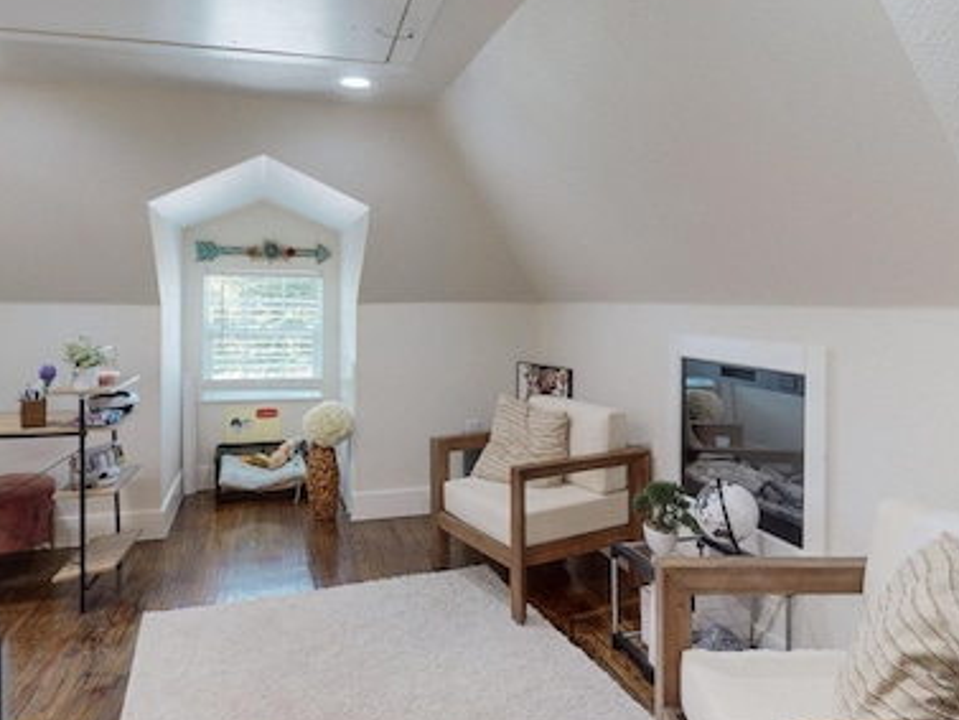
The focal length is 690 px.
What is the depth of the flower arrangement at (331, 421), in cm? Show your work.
Opposite edges: (302, 423), (354, 423)
Real size ≈ 31.6 cm
Size in pixels = 354 − 302 = 52 px
Depth = focal length × real size ÷ size in pixels = 690 × 31.6 ÷ 52 = 419.3 cm
